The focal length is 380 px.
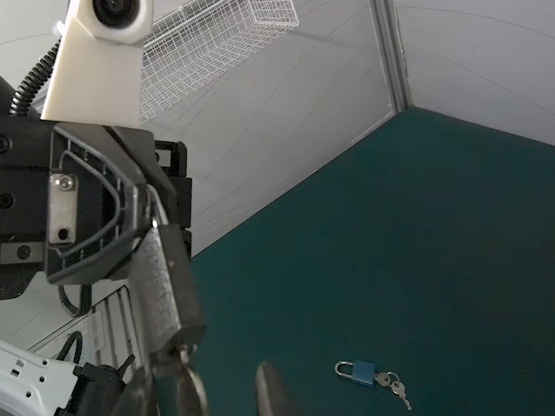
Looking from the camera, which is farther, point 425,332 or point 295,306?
point 295,306

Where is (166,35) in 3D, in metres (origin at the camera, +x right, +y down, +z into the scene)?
(-0.187, -0.274, 0.604)

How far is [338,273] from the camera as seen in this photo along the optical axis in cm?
63.9

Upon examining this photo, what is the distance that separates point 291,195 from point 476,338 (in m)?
0.40

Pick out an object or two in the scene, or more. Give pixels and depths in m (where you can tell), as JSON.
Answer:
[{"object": "key", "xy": [193, 399]}, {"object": "padlock", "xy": [168, 274], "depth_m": 0.098}]

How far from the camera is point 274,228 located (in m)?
0.76

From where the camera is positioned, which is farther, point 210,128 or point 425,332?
point 210,128

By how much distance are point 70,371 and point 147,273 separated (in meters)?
0.42

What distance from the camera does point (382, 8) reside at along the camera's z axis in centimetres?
79.8

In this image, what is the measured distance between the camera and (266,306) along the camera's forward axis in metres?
0.63

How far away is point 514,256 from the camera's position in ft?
1.88

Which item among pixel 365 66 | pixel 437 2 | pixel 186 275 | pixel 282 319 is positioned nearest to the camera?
pixel 186 275

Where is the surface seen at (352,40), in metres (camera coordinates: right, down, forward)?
(0.150, -0.330, 0.813)

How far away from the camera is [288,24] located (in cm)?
57.6

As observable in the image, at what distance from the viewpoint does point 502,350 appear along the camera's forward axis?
496mm

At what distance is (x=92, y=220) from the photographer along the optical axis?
0.15 meters

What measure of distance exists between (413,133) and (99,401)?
71.9cm
